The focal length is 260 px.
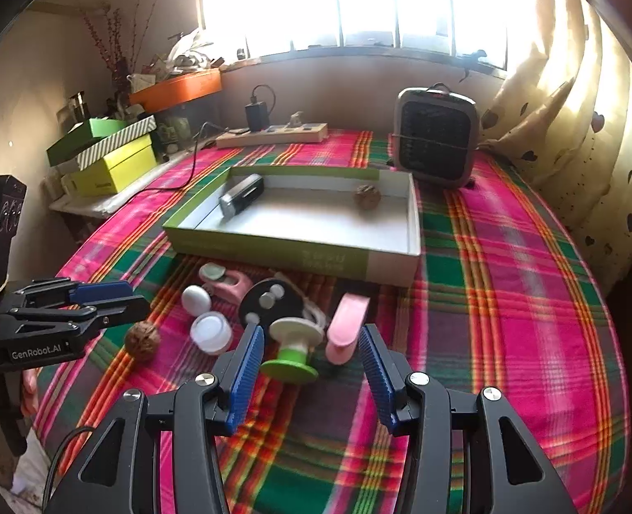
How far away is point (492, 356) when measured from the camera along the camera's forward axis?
0.141 m

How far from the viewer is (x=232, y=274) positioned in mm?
193

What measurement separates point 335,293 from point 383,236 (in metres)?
0.083

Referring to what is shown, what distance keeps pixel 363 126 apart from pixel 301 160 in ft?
0.951

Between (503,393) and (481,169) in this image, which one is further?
(481,169)

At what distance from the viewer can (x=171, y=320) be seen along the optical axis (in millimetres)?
185

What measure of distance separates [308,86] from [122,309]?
65.5 cm

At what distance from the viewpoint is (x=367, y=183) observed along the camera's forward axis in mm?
295

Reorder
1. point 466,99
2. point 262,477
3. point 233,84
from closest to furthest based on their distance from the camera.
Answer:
point 262,477, point 466,99, point 233,84

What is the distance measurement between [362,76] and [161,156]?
0.568m

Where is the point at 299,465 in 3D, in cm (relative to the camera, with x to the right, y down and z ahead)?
(-0.8, 11.4, 10.6)

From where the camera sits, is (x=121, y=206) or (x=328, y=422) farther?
(x=121, y=206)

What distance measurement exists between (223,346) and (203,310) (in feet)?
0.118

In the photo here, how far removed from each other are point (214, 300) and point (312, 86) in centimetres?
60.5

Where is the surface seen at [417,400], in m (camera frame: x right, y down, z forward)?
(0.034, 0.046, 0.069)

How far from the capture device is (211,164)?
454mm

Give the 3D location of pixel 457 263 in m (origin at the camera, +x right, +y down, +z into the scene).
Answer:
(0.132, 0.005, 0.212)

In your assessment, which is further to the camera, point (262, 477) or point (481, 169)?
point (481, 169)

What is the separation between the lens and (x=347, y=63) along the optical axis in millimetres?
494

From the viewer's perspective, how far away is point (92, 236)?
312 millimetres

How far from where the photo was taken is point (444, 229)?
0.250m

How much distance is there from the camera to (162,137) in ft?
1.955

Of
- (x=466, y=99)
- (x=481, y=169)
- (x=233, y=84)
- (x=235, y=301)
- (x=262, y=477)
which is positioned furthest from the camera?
(x=233, y=84)
